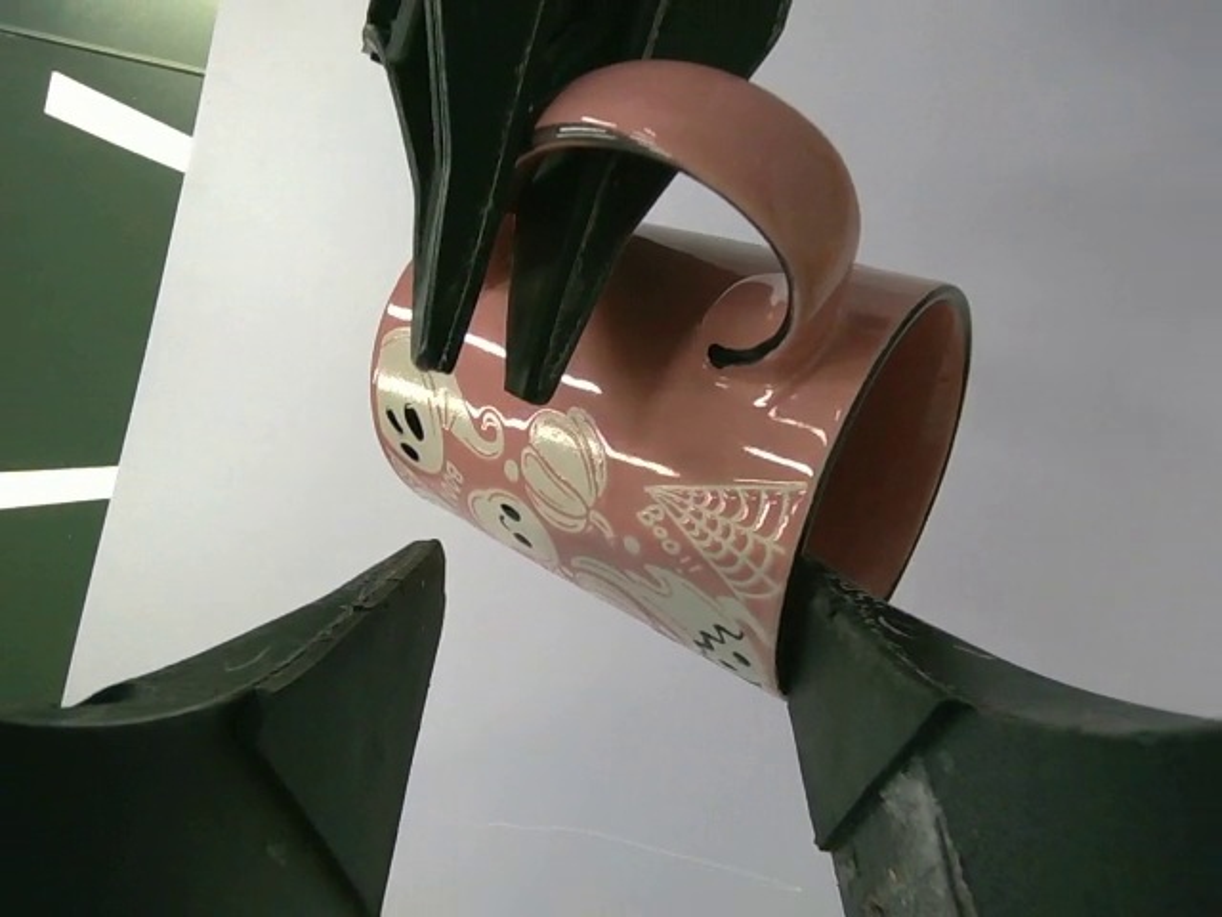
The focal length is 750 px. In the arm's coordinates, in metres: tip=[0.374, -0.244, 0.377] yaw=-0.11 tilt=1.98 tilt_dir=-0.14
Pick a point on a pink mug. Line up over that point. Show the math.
Pink mug: pixel (673, 482)
Where the gripper would land: (604, 562)
Offset right in the image ≈ 0.004 m
Offset up in the image ≈ -0.026 m, after correcting for the viewing angle (in raw pixels, the point is above the landing spot)
Image right, in the arm's axes = (cos(yaw), sin(yaw)) = (cos(-0.11), sin(-0.11)) = (0.994, -0.110)
Image up, in the arm's axes = (-sin(yaw), cos(yaw)) = (0.110, 0.994)
Move = offset right · image right + offset up · image up = 0.004 · (0.994, -0.110) + (-0.026) · (0.110, 0.994) = (0.001, -0.026) m
Target = tip + move = (0.374, -0.244) + (0.001, -0.026) = (0.375, -0.270) m
Length of the move = √(0.001² + (-0.026)²) = 0.026 m
Lined up before the move (within 0.02 m)? 0.026 ≥ 0.02, so no
